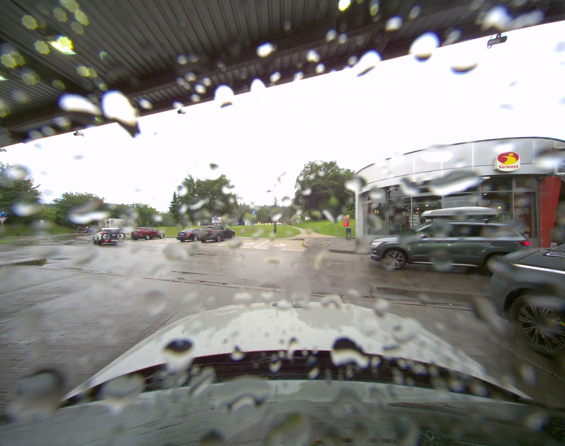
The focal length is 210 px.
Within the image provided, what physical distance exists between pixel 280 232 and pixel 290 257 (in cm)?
1623

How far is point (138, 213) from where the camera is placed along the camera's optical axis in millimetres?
69557

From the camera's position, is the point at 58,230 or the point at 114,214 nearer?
the point at 58,230

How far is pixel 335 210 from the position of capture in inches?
1651

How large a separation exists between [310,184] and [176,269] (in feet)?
125

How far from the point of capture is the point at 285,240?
62.8 feet

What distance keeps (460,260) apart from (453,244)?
501 millimetres

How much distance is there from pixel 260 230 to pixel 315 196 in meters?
20.0

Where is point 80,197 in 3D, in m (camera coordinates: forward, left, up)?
(55.46, 54.06, 6.29)

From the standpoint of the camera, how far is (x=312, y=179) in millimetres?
43135

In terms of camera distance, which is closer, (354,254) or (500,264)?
(500,264)

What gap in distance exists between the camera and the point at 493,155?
10.5 metres

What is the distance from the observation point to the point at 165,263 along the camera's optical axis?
28.2 feet

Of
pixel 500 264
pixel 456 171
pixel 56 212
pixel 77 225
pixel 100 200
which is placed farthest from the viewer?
pixel 100 200

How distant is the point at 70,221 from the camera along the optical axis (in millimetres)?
53594

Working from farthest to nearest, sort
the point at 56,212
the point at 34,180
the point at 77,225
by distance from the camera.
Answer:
the point at 77,225 → the point at 56,212 → the point at 34,180

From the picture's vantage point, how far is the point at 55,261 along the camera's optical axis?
9346 millimetres

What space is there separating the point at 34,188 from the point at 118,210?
1599 inches

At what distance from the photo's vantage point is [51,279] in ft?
19.8

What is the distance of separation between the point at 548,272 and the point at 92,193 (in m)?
82.2

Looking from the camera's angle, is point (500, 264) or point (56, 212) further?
point (56, 212)

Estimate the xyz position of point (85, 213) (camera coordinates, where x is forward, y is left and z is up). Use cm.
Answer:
(5572, 5298, 223)

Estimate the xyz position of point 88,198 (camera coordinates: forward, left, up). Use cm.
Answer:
(5943, 5576, 659)
